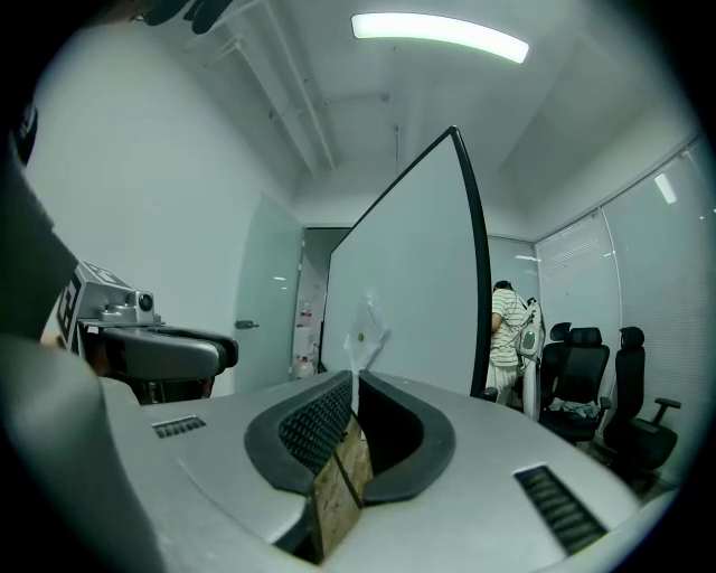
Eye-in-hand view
front-most of the whiteboard near x=414, y=292, the spot at pixel x=380, y=243 ... the whiteboard near x=414, y=292
the spot at pixel x=465, y=194 depth from viewpoint ... 10.5 inches
the spot at pixel x=471, y=246 depth estimate ... 10.0 inches
the spot at pixel x=512, y=268 distance to camera ... 69.3 inches
the whiteboard near x=414, y=292 to the spot at pixel x=512, y=268 straight line ... 93.0 inches
the spot at pixel x=292, y=370 depth ... 78.2 inches
the spot at pixel x=327, y=161 depth ... 89.3 inches
